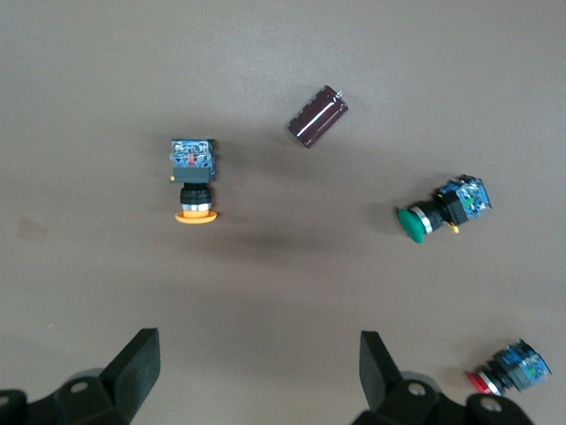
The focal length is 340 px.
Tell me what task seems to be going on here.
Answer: The gripper seems to be positioned to pick up small electronic parts scattered on a flat surface.
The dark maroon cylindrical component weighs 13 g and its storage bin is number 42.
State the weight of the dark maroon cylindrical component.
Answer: 13 g
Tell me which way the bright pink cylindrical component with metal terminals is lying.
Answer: The cylindrical component with metal terminals is dark maroon rather than bright pink, and it lies diagonally with its terminals toward the upper right.
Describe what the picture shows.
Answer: A black two-fingered gripper reaches in from the bottom edge over a plain greyish surface holding a dark cylindrical component and three push-button-like parts with yellow-orange, green and red caps.
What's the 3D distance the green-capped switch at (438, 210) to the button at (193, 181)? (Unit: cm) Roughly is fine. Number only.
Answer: 23
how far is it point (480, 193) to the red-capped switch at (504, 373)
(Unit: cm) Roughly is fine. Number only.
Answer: 23
